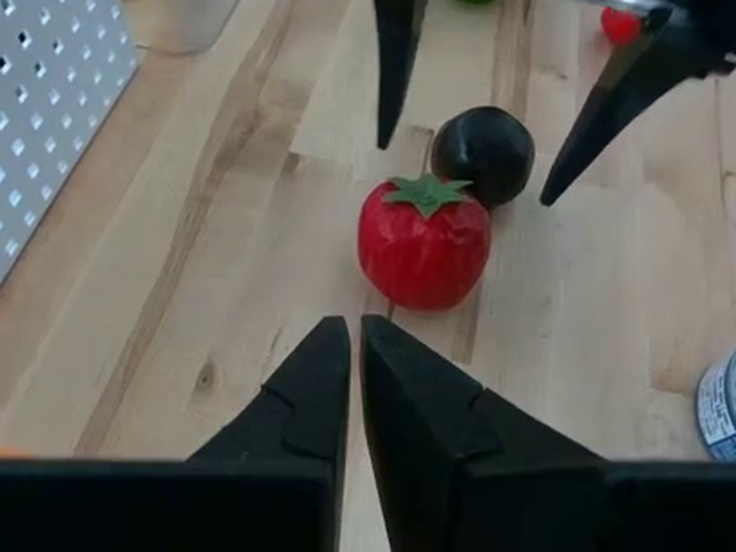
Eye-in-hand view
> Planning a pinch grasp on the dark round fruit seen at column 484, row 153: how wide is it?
55 mm.
